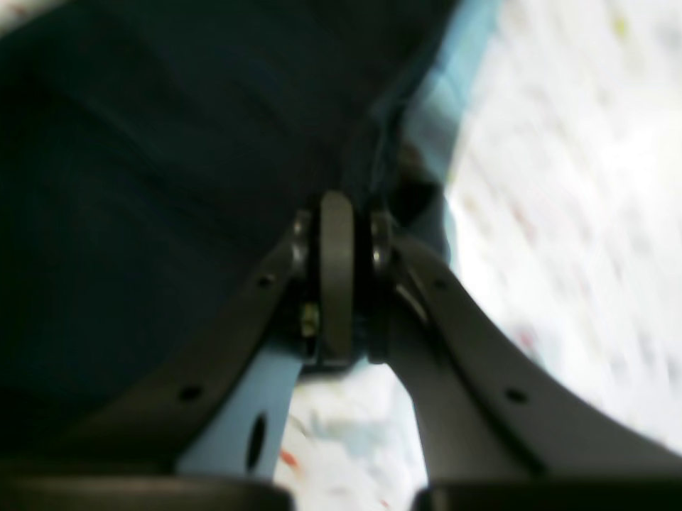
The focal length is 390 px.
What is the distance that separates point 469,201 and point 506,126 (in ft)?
0.146

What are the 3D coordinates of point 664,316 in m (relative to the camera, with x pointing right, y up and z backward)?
(0.163, -0.031, -0.190)

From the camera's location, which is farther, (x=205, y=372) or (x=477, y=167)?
(x=477, y=167)

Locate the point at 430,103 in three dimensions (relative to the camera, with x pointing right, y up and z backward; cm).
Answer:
(4.9, 8.2, -20.9)

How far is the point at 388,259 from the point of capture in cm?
9.3

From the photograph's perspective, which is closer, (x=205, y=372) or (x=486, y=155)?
(x=205, y=372)

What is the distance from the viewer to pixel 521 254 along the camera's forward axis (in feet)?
0.680

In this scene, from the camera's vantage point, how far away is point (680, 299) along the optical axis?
0.618 feet

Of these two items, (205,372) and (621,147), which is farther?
(621,147)

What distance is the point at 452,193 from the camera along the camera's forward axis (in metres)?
0.216

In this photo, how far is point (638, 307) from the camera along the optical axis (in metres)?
0.193

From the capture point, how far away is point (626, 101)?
0.634ft

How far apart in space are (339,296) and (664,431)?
0.676ft

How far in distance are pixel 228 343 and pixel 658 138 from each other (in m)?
0.229

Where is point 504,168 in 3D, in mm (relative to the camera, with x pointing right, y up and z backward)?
(89, 47, -209)

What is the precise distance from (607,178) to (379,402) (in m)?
0.173

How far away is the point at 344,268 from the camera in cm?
9.4

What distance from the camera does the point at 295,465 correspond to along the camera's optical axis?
9.41 inches

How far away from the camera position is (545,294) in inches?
8.05

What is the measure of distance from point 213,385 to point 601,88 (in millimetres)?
231

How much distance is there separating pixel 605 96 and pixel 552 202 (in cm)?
5.9
